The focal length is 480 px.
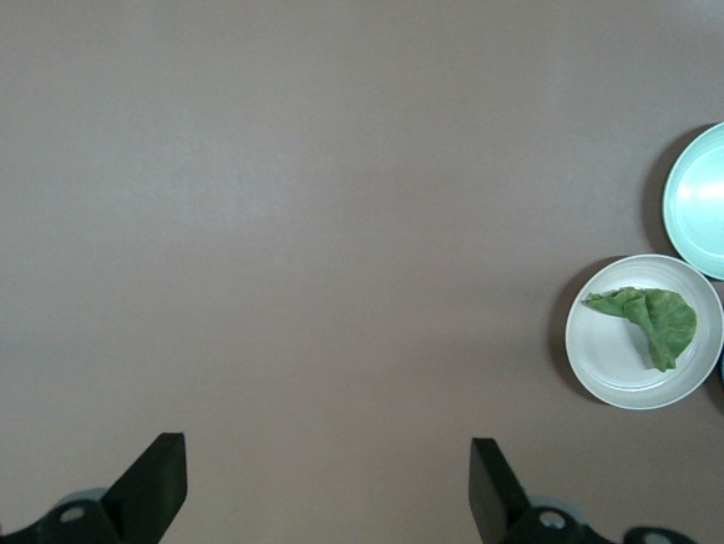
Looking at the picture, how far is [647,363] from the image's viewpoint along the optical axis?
0.622 meters

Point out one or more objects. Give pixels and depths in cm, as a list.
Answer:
- lettuce [649,321]: 59.7 cm

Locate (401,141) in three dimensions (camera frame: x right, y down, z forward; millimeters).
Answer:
(50, -162, 605)

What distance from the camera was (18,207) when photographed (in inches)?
24.26

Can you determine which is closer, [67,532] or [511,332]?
[67,532]

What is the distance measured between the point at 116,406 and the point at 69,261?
0.661ft

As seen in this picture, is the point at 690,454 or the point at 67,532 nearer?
the point at 67,532

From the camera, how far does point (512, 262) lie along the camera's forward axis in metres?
0.619

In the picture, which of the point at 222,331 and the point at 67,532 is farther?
the point at 222,331

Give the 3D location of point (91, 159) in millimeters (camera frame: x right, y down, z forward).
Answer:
(-344, -143, 610)

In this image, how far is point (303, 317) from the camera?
0.627 m

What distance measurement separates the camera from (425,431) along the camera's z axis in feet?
2.101

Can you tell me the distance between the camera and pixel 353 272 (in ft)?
2.039

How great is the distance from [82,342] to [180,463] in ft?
1.901

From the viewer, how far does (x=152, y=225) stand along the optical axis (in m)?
0.618

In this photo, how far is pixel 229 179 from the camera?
0.612m

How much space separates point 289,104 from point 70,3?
296 mm

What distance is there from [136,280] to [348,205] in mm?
292
